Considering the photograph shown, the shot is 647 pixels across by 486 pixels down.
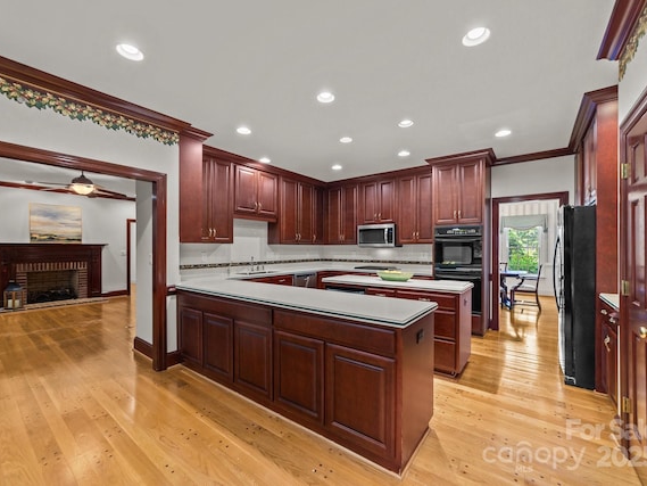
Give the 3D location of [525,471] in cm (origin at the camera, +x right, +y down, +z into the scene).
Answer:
(117, 132, 180)

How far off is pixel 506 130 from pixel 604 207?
1.30 metres

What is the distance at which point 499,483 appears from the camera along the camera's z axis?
1699mm

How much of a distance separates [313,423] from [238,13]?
2.58m

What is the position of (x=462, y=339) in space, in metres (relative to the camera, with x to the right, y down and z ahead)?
(1.37, 0.96, 3.08)

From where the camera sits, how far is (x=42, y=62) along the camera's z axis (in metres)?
2.15

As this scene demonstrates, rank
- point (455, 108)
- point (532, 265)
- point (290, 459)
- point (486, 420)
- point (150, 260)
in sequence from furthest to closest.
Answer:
point (532, 265), point (150, 260), point (455, 108), point (486, 420), point (290, 459)

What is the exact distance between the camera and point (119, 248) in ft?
25.6

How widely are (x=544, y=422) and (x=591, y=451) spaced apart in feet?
1.01

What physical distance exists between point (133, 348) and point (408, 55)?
4242mm

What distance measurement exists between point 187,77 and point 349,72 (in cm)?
125

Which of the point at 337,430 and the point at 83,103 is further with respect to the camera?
the point at 83,103

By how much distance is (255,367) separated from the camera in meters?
2.45

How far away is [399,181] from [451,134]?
1745mm

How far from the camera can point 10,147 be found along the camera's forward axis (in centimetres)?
222

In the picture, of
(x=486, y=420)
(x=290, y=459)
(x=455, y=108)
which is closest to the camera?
(x=290, y=459)

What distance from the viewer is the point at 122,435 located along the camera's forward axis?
209 cm

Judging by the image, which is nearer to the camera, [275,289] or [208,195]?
[275,289]

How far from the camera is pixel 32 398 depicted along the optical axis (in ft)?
8.41

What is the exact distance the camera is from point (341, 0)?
1.63 metres

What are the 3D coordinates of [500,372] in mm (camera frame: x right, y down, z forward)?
(1802, 1320, 3158)

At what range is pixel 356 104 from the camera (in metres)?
2.84
